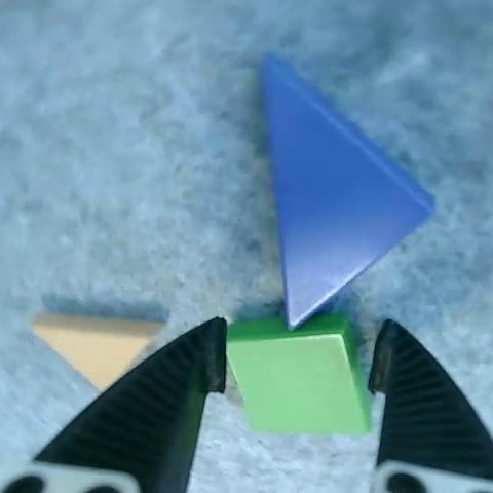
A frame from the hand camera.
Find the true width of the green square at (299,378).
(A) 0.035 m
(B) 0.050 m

(A) 0.035 m

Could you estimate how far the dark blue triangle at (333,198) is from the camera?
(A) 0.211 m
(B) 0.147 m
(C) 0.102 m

(C) 0.102 m

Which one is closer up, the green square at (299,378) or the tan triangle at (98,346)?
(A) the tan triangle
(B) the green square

(B) the green square

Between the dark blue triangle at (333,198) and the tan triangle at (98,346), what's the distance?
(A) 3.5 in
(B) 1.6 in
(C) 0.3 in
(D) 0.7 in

(A) 3.5 in

